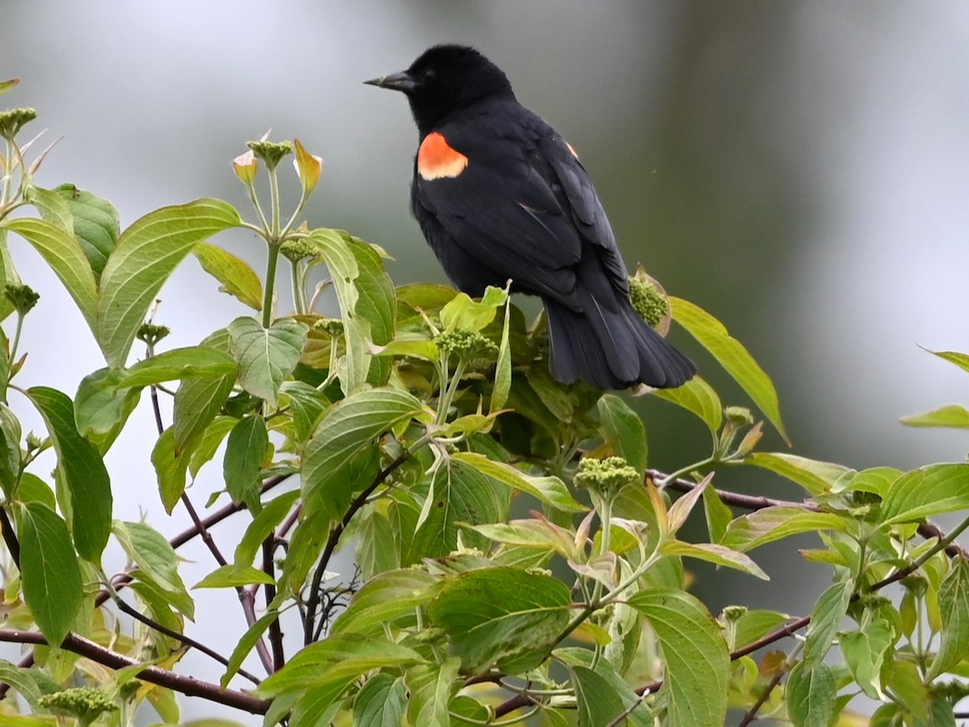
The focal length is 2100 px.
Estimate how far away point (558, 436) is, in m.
0.680
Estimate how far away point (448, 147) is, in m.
1.033
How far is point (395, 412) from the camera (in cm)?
56.1
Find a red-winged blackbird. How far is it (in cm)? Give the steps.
Position in the image: (525, 219)
Edge pixels: (415, 60), (654, 386)
Span in the image = √((654 − 415)² + (386 − 60)²) = 404 px
Physical span ≈ 18.5 cm
Depth = focal length × physical span ÷ span in the image = 2100 × 18.5 ÷ 404 = 96.2 cm
